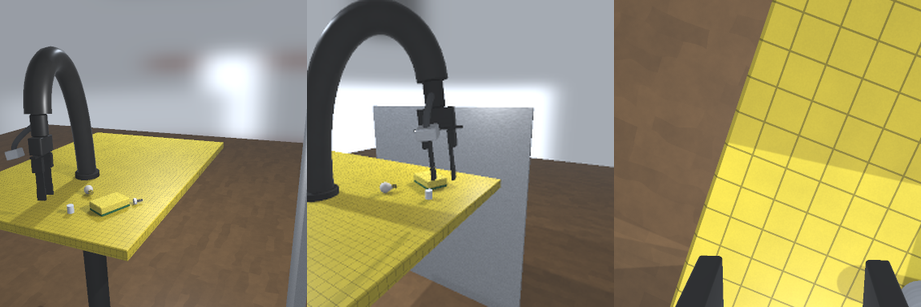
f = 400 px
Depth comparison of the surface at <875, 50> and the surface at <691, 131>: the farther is the surface at <691, 131>.
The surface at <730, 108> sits 113 cm from the camera.
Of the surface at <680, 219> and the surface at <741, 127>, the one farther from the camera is the surface at <680, 219>.
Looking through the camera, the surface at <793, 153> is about 18 cm away.
